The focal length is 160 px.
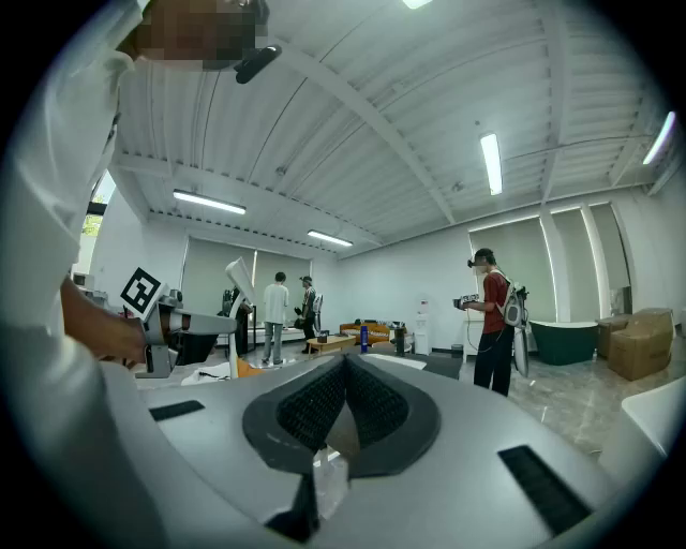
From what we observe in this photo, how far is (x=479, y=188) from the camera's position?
6.960ft

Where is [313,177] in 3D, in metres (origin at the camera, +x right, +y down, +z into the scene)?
(-0.469, -1.506, 2.211)

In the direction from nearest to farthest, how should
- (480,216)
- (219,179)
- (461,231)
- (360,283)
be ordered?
1. (219,179)
2. (480,216)
3. (461,231)
4. (360,283)

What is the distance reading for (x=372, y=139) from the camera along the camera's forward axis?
1.57 m

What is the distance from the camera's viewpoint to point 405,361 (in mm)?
895

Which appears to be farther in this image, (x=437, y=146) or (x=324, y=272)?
(x=324, y=272)

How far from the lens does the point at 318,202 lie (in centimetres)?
286.7

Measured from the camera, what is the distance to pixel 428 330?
10.228ft

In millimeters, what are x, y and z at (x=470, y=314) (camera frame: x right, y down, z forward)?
(2608, 799, 2808)

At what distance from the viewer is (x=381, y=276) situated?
4.64 m

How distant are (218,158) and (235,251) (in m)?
2.79

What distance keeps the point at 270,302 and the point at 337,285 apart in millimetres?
3007

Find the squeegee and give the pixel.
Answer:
[238, 275]

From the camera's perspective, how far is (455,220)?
117.39 inches

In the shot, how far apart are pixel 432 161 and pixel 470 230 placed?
6.774ft

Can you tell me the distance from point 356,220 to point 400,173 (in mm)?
1584

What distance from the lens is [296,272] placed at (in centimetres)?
500.5

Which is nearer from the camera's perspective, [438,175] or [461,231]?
[438,175]
